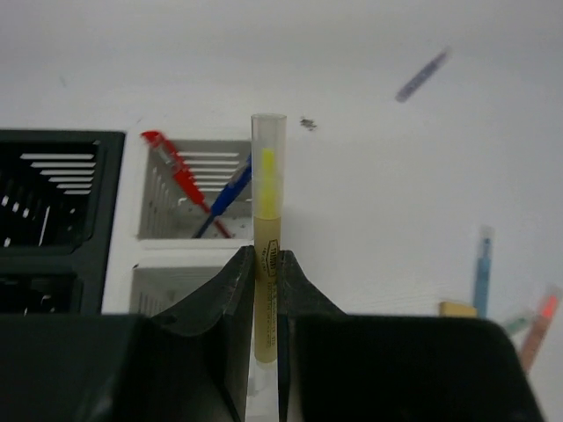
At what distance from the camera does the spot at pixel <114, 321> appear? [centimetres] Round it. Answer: 3 cm
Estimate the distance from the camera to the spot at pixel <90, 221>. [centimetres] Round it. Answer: 22 cm
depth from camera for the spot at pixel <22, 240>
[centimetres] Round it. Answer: 28 cm
